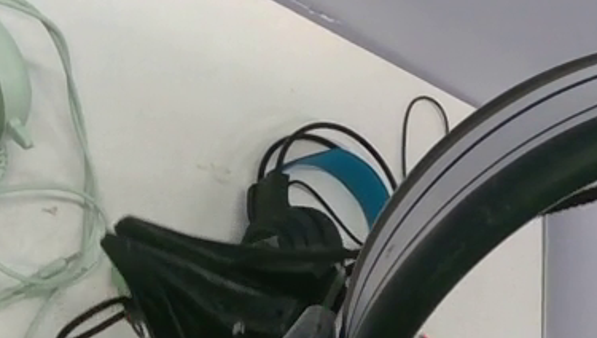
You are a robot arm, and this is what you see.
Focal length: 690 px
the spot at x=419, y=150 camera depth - 841 mm
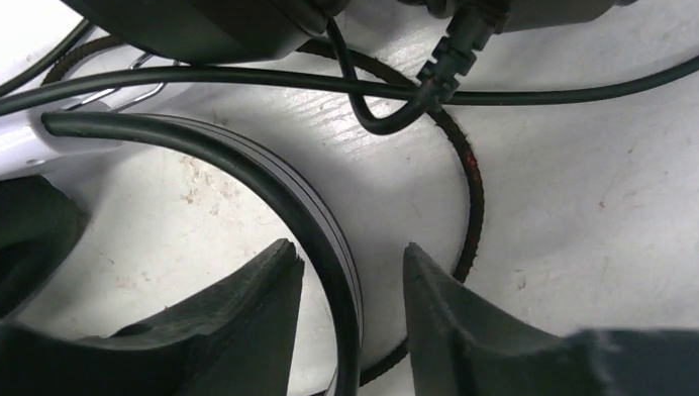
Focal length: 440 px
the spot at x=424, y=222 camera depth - 149 mm
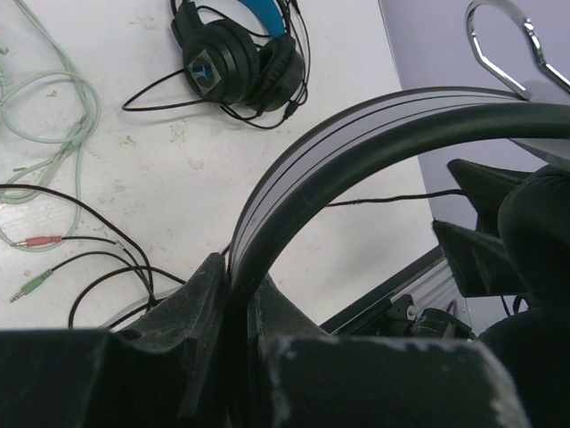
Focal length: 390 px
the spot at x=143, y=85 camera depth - 477 mm
